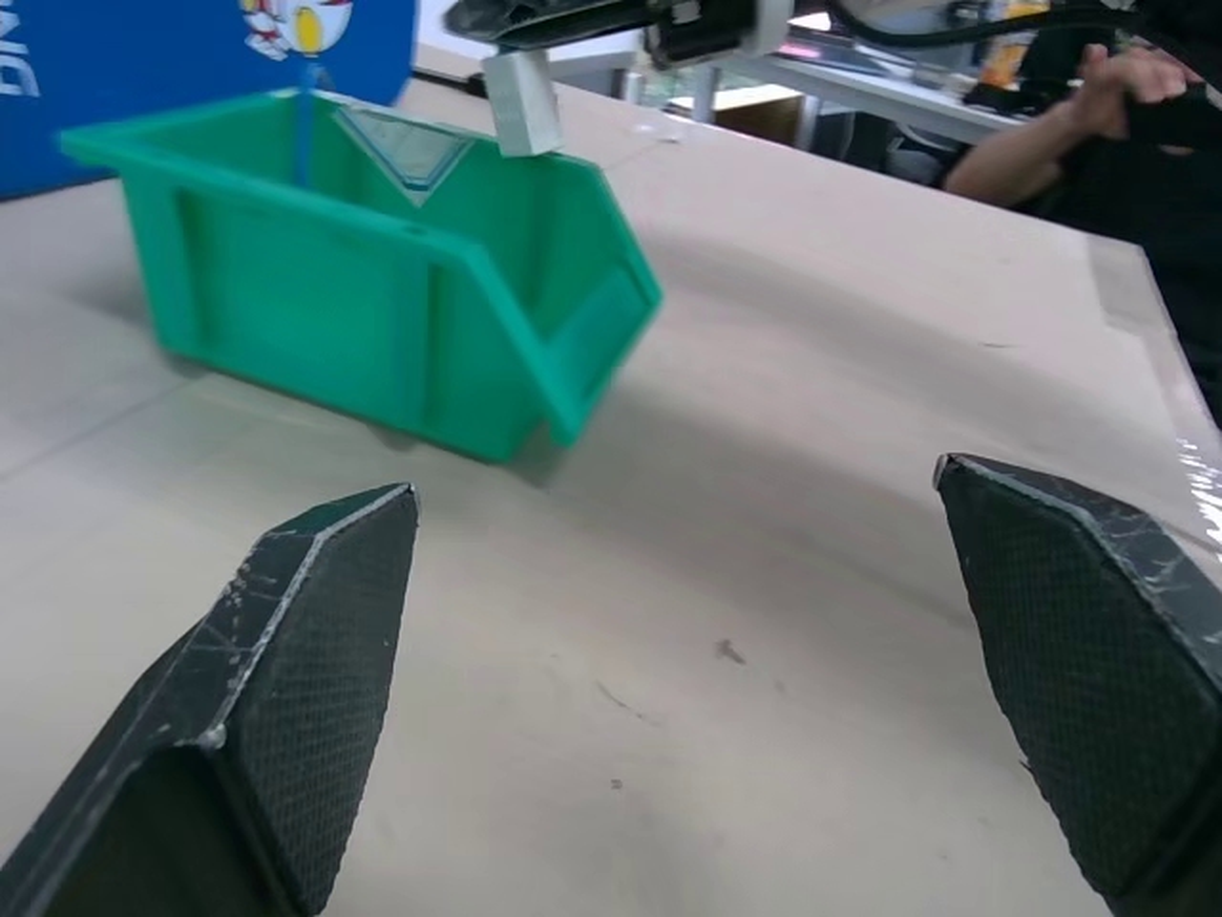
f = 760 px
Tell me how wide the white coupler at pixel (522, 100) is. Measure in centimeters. Looks like 2.4 centimeters.
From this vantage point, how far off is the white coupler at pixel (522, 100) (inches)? I'd say 10.4 inches.
